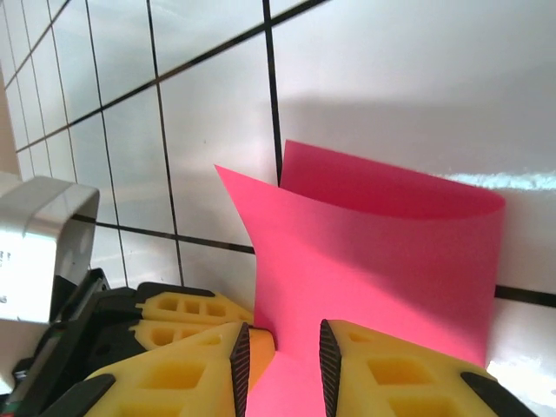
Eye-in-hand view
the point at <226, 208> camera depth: 0.183 meters.
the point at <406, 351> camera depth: 0.071 meters.
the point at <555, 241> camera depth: 0.088 meters.
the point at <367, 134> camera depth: 0.119 meters.
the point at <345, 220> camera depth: 0.129 meters.
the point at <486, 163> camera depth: 0.095 meters.
